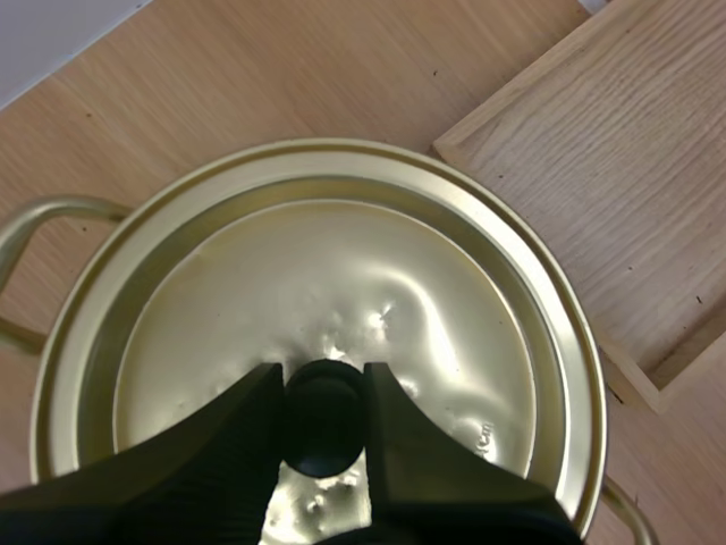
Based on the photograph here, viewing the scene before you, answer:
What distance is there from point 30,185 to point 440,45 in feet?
0.702

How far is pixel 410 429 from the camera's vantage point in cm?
8.4

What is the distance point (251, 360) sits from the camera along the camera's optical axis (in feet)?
0.470

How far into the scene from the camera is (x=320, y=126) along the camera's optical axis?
0.723 ft

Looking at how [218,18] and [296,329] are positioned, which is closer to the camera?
[296,329]

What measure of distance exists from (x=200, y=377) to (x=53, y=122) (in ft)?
0.525

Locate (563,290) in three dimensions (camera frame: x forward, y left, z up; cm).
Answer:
(14.2, -6.2, -0.6)

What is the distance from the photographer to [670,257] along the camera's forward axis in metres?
0.219

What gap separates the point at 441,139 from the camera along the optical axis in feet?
0.653

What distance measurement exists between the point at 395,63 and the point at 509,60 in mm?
61

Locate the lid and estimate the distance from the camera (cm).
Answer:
[342,274], 14.4 cm

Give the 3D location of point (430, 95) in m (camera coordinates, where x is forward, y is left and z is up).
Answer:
(0.225, -0.030, 0.090)

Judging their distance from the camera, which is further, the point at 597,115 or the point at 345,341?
the point at 597,115

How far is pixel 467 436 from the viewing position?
0.466 ft

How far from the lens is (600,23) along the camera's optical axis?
209mm

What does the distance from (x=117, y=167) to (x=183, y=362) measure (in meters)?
0.123

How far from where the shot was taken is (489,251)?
14.2cm
